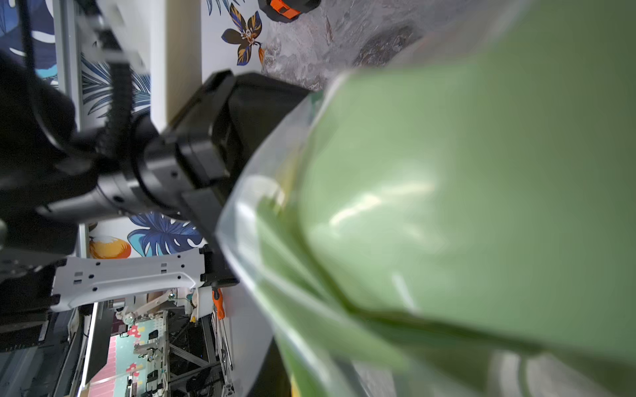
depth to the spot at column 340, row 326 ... 2.9 in
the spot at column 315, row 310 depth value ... 2.9 in
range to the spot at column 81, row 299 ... 12.5 in
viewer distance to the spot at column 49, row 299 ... 11.6 in
